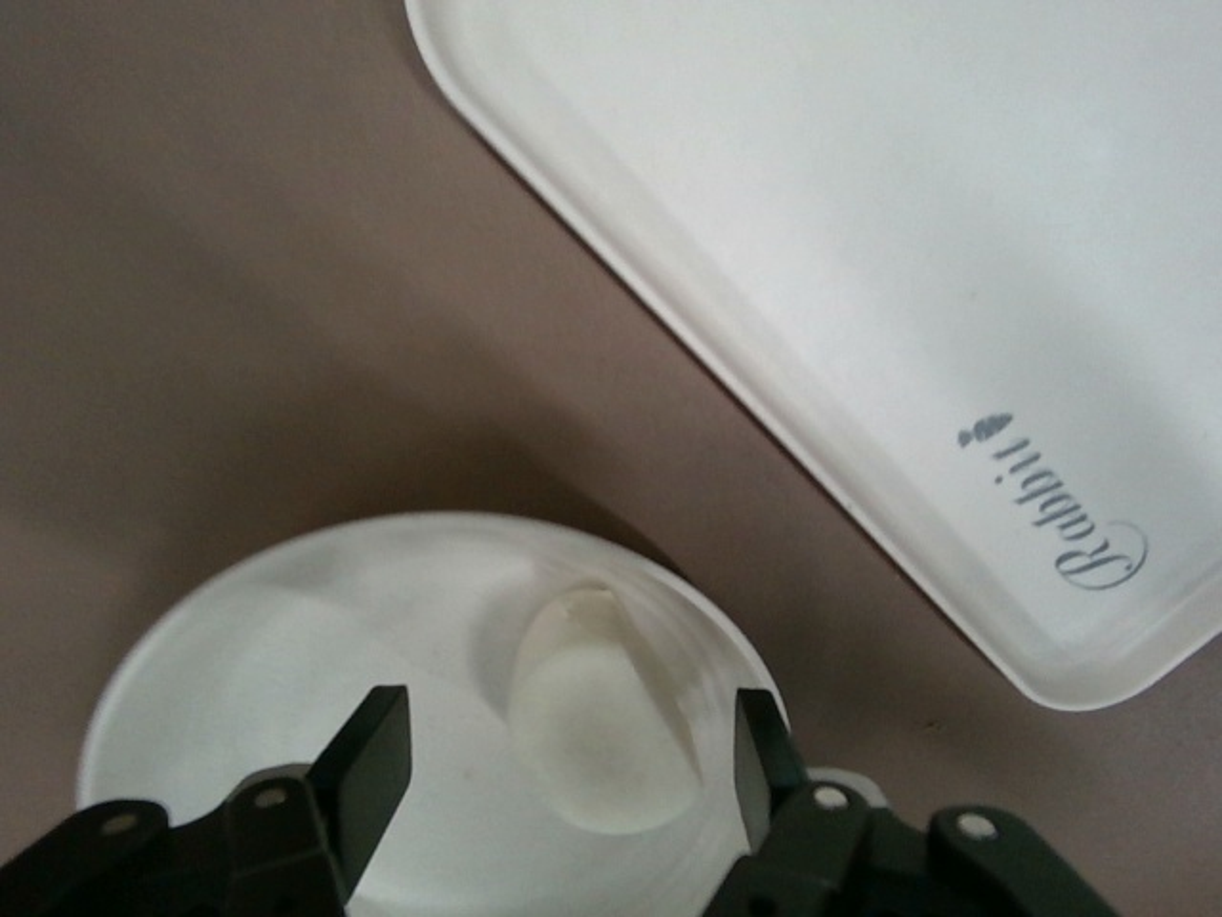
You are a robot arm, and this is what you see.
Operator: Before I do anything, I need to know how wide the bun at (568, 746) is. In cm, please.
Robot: 4.1 centimetres.
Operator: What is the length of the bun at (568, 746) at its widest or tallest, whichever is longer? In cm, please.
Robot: 6.7 centimetres.
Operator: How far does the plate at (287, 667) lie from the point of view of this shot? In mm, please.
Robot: 208 millimetres.
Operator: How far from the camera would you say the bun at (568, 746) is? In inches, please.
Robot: 8.1 inches.
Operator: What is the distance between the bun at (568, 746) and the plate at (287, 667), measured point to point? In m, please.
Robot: 0.082 metres.
